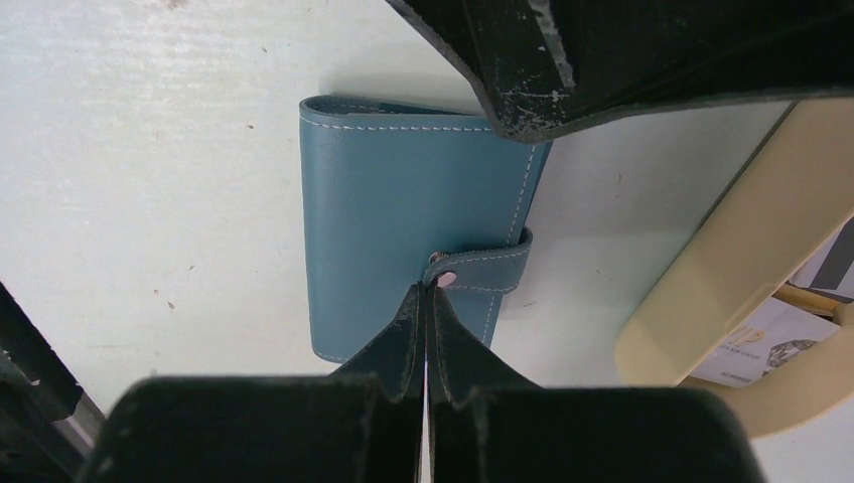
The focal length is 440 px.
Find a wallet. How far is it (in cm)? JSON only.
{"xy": [419, 185], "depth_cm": 13.4}
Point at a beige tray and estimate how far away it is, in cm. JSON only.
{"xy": [787, 205], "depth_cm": 13.8}
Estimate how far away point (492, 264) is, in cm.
15.0
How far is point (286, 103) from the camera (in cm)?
12.9
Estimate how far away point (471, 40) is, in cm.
8.4
